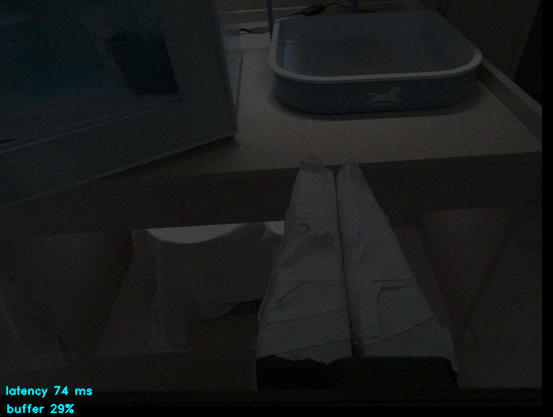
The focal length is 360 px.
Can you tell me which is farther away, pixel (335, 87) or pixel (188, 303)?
pixel (188, 303)

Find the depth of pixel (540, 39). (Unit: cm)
204.2

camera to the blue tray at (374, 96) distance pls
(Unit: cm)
54.2

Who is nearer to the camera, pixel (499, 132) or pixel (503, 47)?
pixel (499, 132)

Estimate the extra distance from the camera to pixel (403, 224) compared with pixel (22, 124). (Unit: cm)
49.7

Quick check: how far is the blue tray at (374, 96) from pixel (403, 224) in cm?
60.8

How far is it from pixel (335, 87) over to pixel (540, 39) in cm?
227.4

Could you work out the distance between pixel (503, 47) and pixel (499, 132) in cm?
73.9

